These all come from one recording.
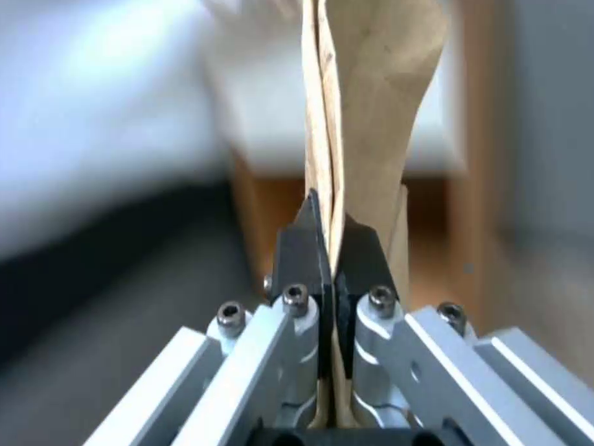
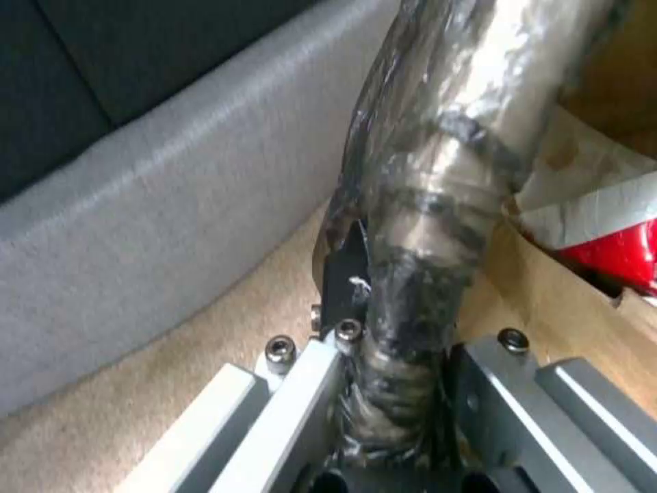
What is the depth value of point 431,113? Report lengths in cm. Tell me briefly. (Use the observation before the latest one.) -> Depth: 38.6 centimetres.
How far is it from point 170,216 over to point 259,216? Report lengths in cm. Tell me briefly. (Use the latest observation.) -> Around 9.4 centimetres.
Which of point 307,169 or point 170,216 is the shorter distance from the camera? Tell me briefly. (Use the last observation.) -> Point 170,216 is closer to the camera.
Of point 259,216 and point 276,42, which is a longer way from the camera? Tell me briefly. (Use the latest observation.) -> My answer is point 259,216.
